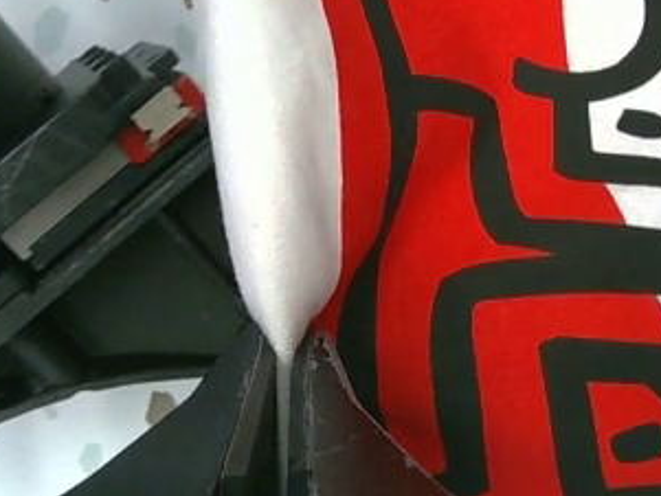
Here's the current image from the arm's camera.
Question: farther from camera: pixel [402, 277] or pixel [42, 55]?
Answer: Pixel [42, 55].

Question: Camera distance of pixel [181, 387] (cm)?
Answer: About 25 centimetres.

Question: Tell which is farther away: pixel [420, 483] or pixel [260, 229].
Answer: Pixel [260, 229].

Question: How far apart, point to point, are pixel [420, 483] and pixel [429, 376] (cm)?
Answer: About 8 centimetres.

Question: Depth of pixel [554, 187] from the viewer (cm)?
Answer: About 17 centimetres.

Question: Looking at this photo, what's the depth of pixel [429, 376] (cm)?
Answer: About 17 centimetres.

